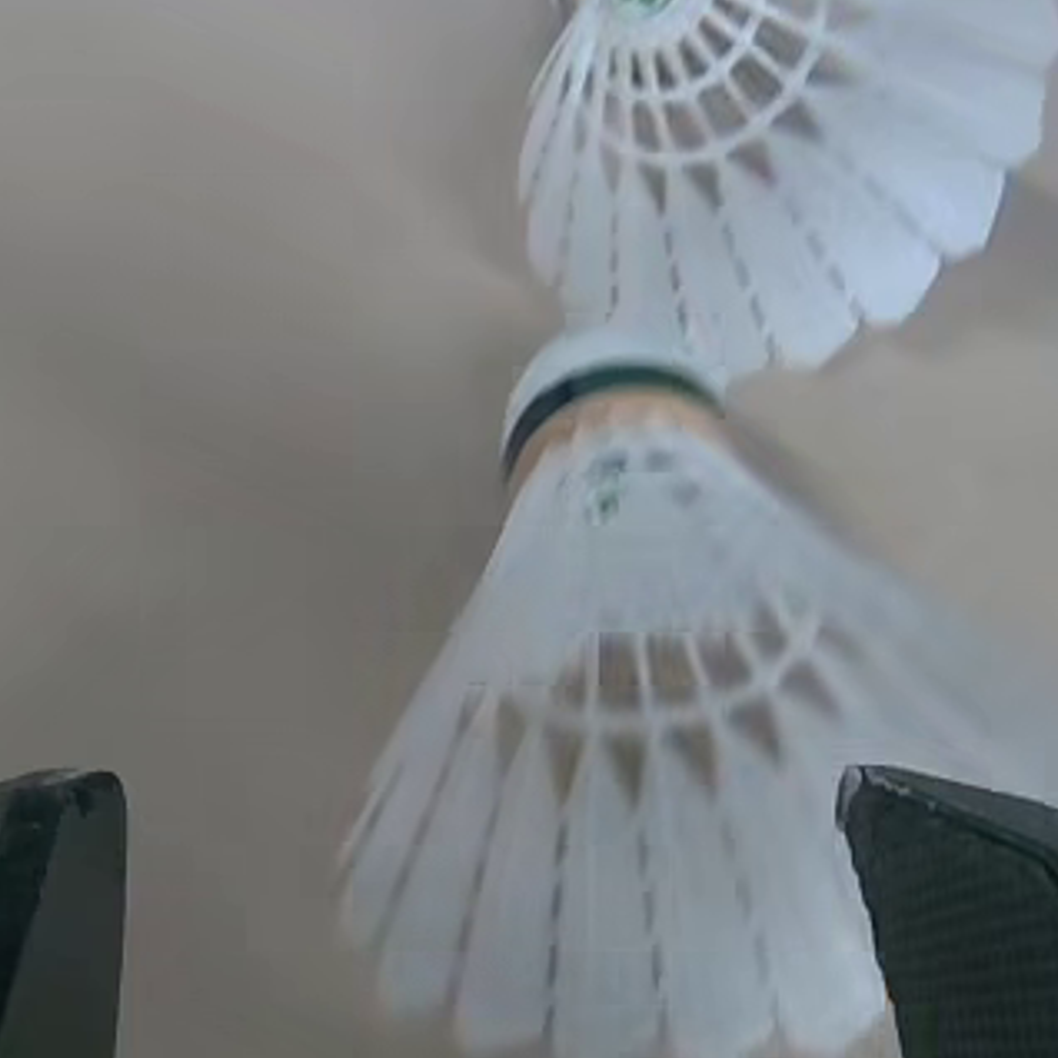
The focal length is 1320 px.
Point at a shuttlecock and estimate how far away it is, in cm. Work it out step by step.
Position in the image: (793, 84)
Opposite edges: (527, 134), (1039, 134)
Size in the image = 1039 - 527 = 512 px
Actual size ≈ 6.4 cm
Distance = focal length × actual size / size in the image = 1320 × 6.4 / 512 = 16.5 cm
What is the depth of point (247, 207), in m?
0.173
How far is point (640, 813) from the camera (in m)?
0.135
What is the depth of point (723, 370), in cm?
16.7
